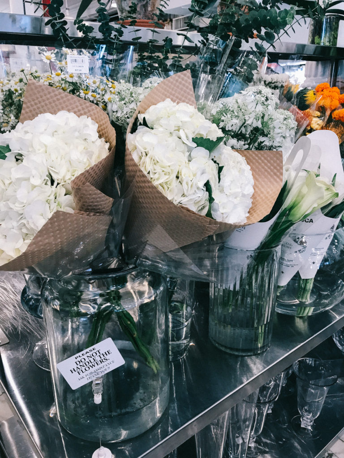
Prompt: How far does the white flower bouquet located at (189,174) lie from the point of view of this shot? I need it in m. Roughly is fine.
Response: 1.09 meters

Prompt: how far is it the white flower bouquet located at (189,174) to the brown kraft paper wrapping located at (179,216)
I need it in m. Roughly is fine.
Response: 0.08 meters

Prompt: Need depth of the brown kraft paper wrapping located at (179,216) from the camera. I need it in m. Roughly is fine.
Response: 1.07 meters

